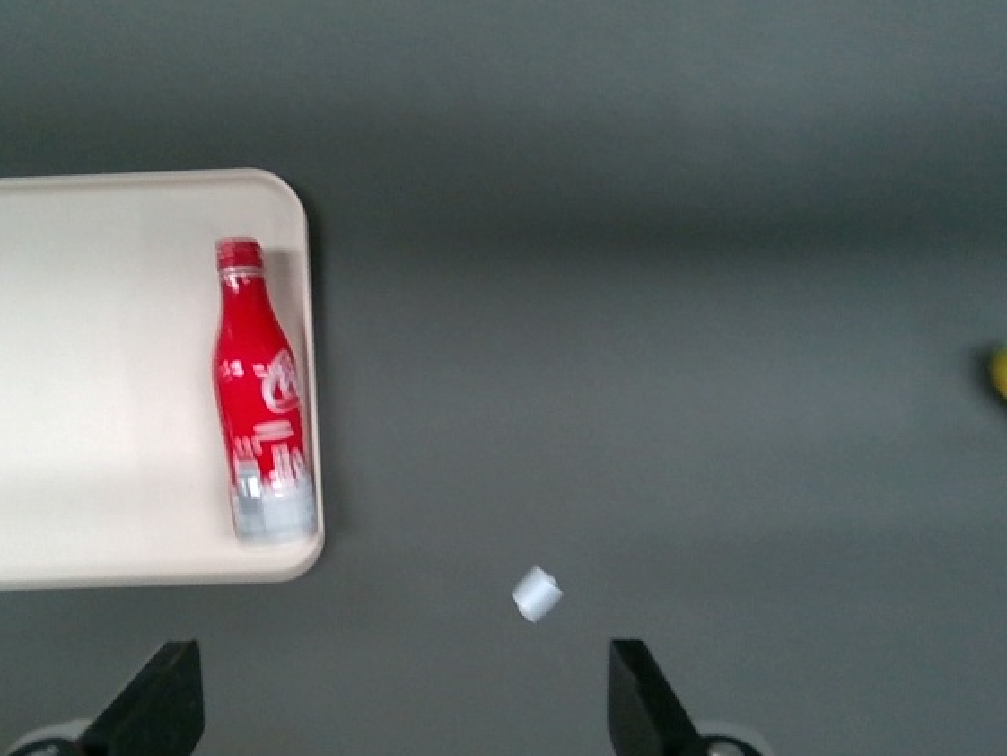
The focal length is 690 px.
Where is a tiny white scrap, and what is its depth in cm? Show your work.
Pixel: (535, 593)
Edges: (519, 613), (552, 575)
Apparent size = √((552 - 519)² + (613 - 575)²) = 50 px
Real size ≈ 3.6 cm
Distance = focal length × real size / apparent size = 690 × 3.6 / 50 = 49.7 cm
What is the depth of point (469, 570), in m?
0.485
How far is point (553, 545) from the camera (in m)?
0.485
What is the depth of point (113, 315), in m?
0.463
